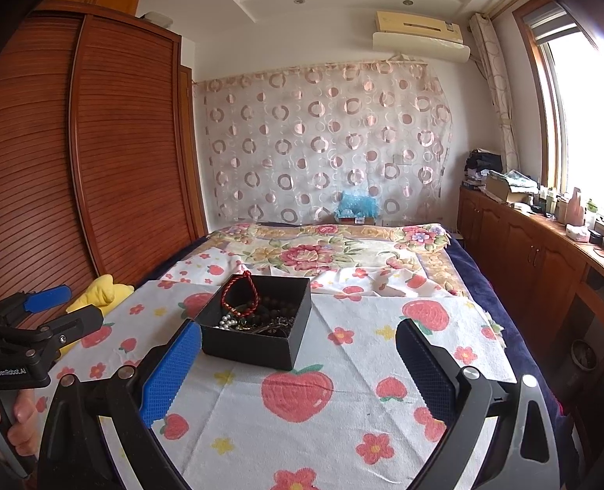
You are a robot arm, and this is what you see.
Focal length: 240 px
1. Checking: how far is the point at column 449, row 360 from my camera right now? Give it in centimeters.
7 cm
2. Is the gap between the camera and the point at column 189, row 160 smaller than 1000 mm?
no
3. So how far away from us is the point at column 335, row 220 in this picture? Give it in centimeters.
219 cm
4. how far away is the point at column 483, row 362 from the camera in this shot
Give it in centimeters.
22 cm
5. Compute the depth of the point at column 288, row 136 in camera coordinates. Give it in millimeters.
1966 mm
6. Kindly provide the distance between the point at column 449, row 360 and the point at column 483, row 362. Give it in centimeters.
26 cm
